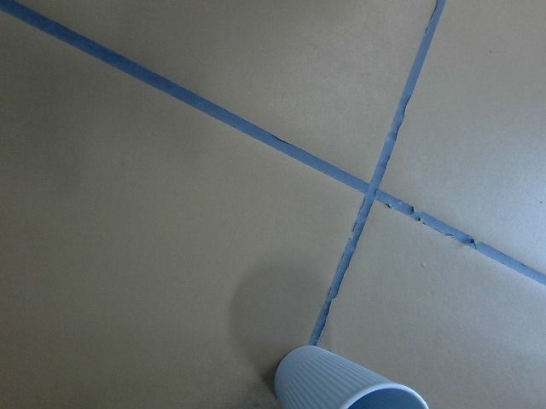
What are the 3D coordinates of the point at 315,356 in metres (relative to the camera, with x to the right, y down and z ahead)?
(0.032, 0.117, 0.308)

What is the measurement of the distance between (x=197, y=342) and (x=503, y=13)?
1.421ft

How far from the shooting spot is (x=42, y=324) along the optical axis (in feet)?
0.888

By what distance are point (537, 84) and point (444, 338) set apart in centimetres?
28.5

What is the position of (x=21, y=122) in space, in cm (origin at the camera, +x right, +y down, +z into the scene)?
(-16.8, -5.7, 26.4)

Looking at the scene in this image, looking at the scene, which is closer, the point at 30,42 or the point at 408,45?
the point at 30,42

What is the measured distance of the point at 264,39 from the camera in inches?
12.54

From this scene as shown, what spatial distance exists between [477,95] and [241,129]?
0.810 feet

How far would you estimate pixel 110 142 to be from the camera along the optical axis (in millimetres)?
282

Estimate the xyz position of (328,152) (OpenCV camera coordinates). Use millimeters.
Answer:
(47, -47, 339)

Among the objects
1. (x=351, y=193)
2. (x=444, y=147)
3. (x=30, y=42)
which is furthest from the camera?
(x=444, y=147)

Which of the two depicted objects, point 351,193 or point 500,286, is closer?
point 351,193

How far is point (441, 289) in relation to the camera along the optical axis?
383 mm

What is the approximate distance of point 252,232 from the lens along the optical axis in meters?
0.319

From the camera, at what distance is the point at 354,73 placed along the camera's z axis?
0.346 metres

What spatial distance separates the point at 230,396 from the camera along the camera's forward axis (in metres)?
0.316

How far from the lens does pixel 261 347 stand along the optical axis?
0.324 metres

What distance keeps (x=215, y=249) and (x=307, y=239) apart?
7.9cm

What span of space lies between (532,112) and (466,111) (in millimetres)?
92

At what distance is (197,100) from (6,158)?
0.442 ft

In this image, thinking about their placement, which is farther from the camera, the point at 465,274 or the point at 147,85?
the point at 465,274

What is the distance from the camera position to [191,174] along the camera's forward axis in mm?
302

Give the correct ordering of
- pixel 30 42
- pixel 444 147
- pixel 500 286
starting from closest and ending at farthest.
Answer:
pixel 30 42 < pixel 444 147 < pixel 500 286
